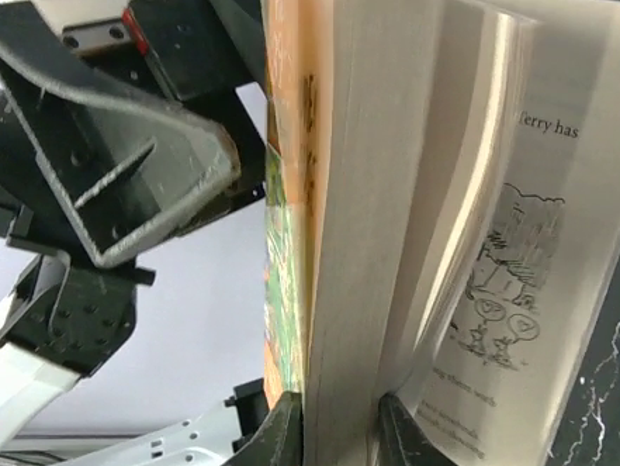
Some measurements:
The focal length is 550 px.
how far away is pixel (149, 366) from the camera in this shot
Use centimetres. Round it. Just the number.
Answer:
81
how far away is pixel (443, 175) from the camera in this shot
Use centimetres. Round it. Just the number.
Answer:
13
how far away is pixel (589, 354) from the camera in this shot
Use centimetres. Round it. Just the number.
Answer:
32
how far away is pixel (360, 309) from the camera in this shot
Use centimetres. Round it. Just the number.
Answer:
12
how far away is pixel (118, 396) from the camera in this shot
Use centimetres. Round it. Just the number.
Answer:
82
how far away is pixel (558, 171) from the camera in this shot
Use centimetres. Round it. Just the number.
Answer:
15
